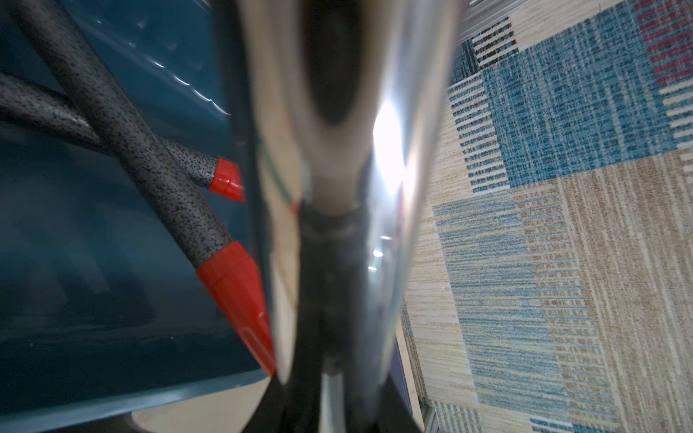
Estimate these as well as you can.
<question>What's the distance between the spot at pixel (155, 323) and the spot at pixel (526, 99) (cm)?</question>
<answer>approx. 59cm</answer>
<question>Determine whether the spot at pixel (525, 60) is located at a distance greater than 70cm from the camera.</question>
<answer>no</answer>
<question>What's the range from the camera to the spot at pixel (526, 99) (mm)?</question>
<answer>approx. 425mm</answer>
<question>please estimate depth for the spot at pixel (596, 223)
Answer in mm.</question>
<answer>approx. 390mm</answer>
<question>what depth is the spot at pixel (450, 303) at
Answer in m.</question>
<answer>approx. 0.52m</answer>
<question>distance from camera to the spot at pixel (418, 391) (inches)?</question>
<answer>approx. 23in</answer>
